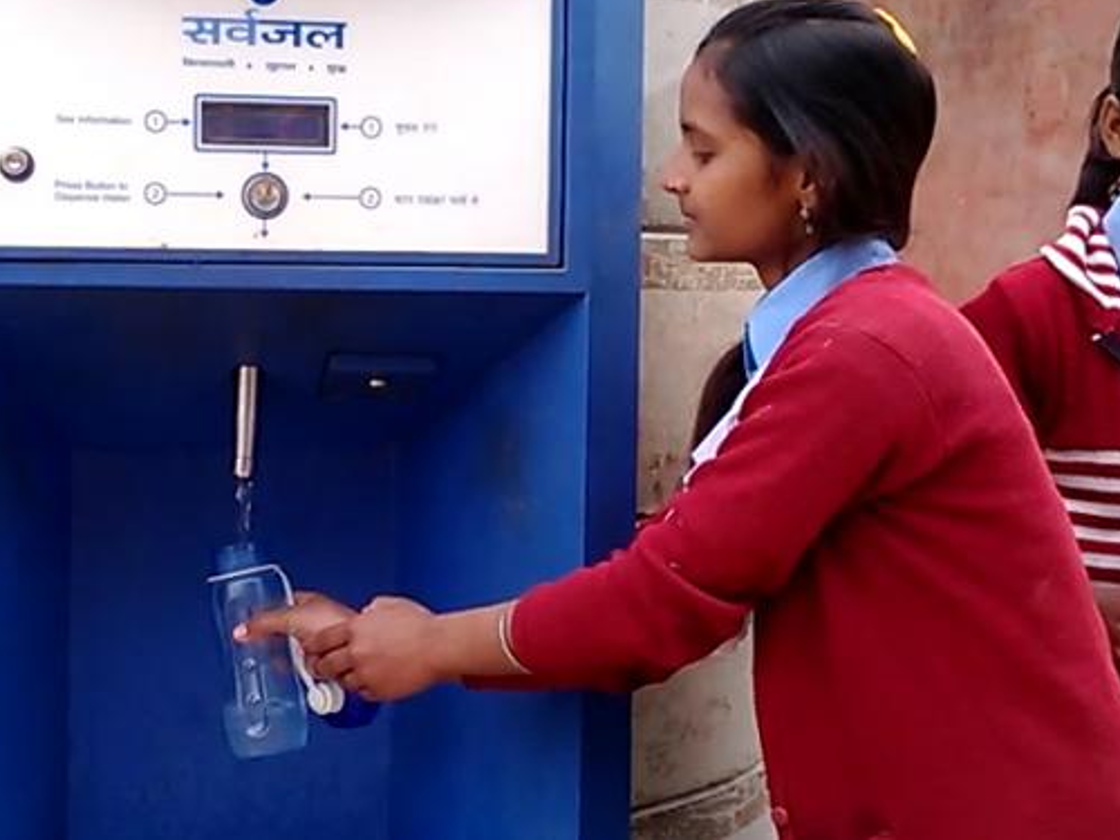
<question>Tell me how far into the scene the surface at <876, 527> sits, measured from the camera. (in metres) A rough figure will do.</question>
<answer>The camera is 2.0 m from the surface at <876, 527>.</answer>
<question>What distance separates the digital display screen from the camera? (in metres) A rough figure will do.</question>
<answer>2.1 m from the camera.</answer>
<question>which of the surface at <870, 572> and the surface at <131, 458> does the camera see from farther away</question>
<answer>The surface at <131, 458>, it's more distant.</answer>
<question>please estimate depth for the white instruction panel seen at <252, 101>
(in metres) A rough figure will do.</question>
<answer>About 2.0 m.</answer>
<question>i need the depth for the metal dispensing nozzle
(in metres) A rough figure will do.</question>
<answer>It's 2.2 m away.</answer>
